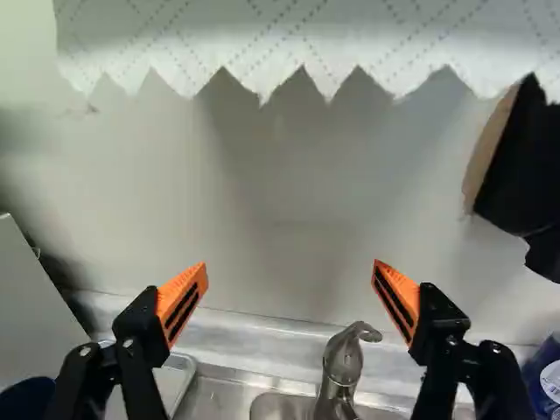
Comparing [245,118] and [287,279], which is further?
[287,279]

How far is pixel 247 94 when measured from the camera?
23.5 cm

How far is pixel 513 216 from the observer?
0.214 m

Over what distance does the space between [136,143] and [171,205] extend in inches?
3.68

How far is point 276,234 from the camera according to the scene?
12.42 inches

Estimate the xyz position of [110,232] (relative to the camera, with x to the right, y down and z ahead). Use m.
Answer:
(-0.309, 0.024, 0.365)

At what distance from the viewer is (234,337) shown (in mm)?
403

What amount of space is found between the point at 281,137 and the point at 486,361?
24.9 cm

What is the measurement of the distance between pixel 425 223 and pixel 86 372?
13.13 inches

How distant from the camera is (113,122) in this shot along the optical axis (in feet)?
0.902

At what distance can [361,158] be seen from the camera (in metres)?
0.249

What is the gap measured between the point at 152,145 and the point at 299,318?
0.367 meters

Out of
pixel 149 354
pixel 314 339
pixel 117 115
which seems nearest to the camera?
pixel 149 354

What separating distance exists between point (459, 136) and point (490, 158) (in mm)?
44

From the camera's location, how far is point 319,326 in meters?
0.387

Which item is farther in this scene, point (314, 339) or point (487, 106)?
point (314, 339)

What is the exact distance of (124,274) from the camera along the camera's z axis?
41.0cm

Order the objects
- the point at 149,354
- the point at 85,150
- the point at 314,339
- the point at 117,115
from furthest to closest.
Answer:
the point at 314,339 > the point at 85,150 > the point at 117,115 > the point at 149,354

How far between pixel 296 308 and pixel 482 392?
30.6 centimetres

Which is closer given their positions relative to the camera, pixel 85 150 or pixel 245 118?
pixel 245 118

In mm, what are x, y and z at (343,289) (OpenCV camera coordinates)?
(92, 116, 345)

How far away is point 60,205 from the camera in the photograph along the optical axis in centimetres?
35.5

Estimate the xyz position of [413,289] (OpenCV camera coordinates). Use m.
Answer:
(0.083, 0.046, 0.137)
